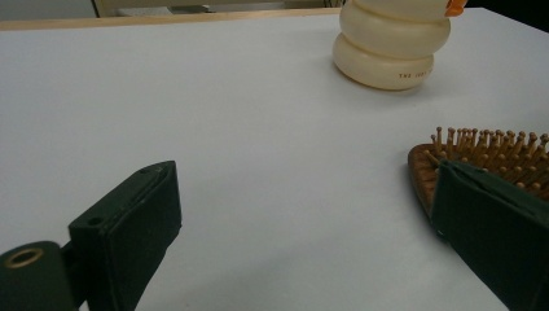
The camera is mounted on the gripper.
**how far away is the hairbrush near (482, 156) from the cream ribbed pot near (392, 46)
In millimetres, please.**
That's roughly 116 mm.

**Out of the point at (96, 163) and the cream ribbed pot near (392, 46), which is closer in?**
The closer one is the point at (96, 163).

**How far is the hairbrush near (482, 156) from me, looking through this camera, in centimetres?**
18.8 cm, roughly.

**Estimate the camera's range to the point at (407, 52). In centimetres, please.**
I'd estimate 24.5 cm.

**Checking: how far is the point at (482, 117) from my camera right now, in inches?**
Around 10.2 in.

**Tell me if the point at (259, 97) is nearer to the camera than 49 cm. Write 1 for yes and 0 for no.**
1

